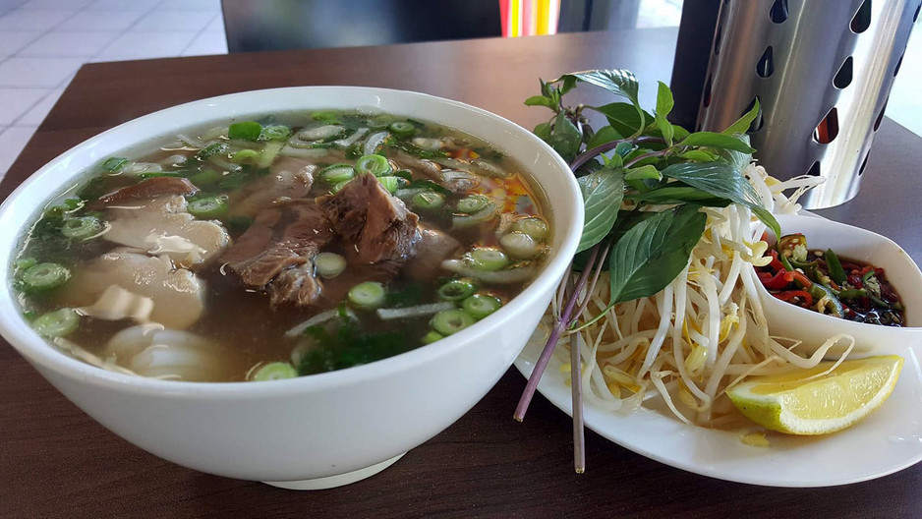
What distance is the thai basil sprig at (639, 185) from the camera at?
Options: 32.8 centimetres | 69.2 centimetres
32.8 centimetres
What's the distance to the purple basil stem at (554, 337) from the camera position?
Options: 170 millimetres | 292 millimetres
292 millimetres
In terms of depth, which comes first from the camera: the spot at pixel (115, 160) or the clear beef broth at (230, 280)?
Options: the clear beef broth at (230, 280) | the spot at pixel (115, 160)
the clear beef broth at (230, 280)
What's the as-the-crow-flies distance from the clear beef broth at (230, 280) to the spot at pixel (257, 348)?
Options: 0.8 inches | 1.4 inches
1.4 inches
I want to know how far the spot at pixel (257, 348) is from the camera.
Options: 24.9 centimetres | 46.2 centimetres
24.9 centimetres
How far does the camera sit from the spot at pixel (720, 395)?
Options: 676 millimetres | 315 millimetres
315 millimetres
